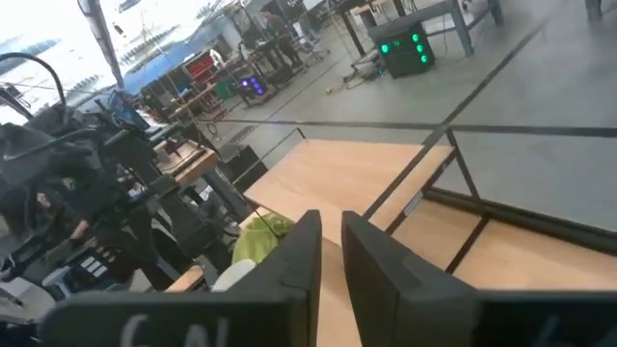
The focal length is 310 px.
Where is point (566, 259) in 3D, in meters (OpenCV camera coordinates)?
(0.310, 0.105, 0.371)

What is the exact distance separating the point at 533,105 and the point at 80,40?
13.525 feet

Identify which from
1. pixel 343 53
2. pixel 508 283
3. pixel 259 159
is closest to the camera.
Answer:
pixel 508 283

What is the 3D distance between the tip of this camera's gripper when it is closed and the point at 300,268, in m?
0.045

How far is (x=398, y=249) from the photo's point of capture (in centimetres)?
7.5

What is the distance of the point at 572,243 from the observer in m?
0.381

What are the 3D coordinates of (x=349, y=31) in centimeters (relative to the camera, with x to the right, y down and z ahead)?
(52.4, -176.6, 390.3)

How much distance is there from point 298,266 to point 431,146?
0.386m

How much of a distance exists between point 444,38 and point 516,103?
71.82 inches

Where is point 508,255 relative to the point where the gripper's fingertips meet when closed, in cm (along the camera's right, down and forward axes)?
(25.7, 9.3, 30.3)

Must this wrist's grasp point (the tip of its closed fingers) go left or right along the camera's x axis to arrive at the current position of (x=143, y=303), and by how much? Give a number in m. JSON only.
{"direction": "left", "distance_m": 0.029}

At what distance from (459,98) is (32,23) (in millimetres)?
4031

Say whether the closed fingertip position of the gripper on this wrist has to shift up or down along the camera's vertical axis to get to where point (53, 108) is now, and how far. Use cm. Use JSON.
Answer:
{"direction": "up", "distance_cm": 11.2}

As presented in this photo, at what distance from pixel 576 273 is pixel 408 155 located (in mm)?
238

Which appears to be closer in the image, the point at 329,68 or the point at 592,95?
the point at 592,95

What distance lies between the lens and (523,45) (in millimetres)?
2541

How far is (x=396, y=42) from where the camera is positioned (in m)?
3.296

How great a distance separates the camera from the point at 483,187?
1.616 metres

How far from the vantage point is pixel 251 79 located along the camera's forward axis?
14.152 ft

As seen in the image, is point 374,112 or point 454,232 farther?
point 374,112

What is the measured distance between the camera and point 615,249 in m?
0.346

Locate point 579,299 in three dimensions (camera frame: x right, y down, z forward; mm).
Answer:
(31, 14, 35)

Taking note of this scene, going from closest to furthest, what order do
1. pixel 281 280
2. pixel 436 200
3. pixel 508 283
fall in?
pixel 281 280
pixel 508 283
pixel 436 200

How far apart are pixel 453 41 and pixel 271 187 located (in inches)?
138.55

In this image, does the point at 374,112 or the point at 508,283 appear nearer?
the point at 508,283

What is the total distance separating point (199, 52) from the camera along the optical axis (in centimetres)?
395.8

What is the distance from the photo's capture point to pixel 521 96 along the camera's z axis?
80.09 inches
